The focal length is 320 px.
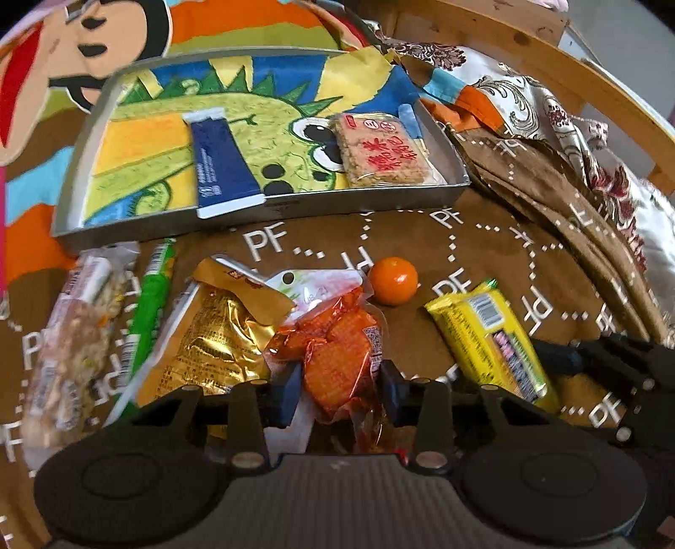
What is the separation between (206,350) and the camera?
0.140 m

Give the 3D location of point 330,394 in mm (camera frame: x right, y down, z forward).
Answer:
(-4, 44, 131)

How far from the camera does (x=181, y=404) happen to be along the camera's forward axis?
79 millimetres

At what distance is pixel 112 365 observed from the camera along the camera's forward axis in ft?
0.472

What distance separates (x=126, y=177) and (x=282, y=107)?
0.178 m

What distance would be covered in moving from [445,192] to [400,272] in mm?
102

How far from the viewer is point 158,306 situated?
16.8 cm

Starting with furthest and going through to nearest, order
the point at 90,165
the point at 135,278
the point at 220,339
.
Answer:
the point at 90,165, the point at 135,278, the point at 220,339

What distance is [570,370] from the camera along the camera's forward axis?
147mm

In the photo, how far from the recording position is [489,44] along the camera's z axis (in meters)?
0.369

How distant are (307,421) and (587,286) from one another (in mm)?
245

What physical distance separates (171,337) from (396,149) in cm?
24.1

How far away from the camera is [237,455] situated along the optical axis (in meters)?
0.061

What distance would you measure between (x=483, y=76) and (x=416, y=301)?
0.358 meters

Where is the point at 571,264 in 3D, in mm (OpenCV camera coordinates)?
(205, -26, 221)

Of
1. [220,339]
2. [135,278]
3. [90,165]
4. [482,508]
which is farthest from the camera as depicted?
[90,165]

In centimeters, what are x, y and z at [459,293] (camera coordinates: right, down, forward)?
(8.0, 0.0, 20.0)

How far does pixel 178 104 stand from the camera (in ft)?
0.875

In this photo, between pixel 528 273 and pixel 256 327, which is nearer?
pixel 256 327

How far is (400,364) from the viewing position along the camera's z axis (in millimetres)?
175

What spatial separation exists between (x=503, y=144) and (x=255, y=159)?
0.263 meters

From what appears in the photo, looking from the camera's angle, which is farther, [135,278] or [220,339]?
[135,278]
